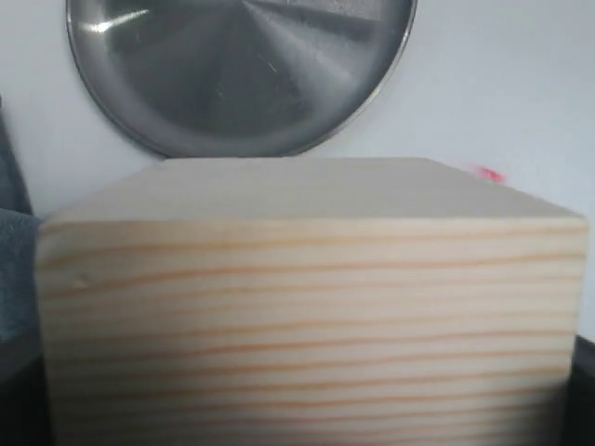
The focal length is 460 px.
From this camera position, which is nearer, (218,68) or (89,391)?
(89,391)

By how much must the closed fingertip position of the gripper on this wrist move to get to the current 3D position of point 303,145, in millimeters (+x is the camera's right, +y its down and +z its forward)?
(3, -76, 202)

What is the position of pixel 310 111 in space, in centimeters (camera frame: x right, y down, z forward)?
(1.0, -6.6, 32.5)

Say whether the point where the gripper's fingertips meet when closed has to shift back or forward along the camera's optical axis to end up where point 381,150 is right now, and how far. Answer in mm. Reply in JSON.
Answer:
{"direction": "forward", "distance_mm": 200}

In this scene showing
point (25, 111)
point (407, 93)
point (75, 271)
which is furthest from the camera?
point (25, 111)

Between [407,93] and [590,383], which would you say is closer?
[590,383]

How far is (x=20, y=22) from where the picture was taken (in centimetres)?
36.5

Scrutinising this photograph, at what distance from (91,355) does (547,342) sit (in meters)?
0.063

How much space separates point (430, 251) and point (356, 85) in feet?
0.904

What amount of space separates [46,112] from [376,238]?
36.5cm

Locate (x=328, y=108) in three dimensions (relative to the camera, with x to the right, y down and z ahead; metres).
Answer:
(0.022, -0.068, 0.322)

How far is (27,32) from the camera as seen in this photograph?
0.363 meters

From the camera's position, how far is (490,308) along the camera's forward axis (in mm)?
63

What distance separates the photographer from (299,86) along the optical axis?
33.0 cm

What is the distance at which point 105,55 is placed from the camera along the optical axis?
34.7 centimetres

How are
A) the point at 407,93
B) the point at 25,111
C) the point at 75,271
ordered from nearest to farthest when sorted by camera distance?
the point at 75,271, the point at 407,93, the point at 25,111

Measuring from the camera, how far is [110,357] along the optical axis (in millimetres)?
62

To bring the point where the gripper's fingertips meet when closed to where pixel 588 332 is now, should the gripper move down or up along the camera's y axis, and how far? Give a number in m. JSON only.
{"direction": "down", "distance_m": 0.046}

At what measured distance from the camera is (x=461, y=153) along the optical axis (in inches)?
12.28

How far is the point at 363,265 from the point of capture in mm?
61

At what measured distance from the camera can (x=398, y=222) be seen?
2.38 inches

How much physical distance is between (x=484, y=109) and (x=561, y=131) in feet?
0.166

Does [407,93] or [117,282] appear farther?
[407,93]

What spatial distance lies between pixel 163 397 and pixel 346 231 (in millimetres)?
33

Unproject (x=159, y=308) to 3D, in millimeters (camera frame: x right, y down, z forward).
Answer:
(-18, 14, 61)

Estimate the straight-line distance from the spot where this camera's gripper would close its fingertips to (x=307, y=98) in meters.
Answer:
0.235

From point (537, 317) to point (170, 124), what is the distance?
1.017ft
